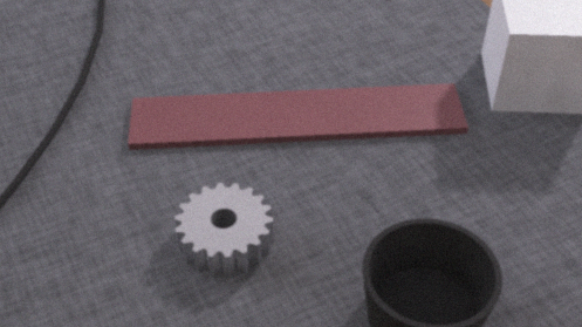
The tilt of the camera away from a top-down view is 45°.
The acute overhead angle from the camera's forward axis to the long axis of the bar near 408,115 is 87°.
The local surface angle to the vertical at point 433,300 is 90°.
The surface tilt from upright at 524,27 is 90°.
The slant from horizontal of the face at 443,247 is 83°.
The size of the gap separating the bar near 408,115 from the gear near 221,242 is 1.4 inches.
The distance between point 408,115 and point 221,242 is 4.5 inches.
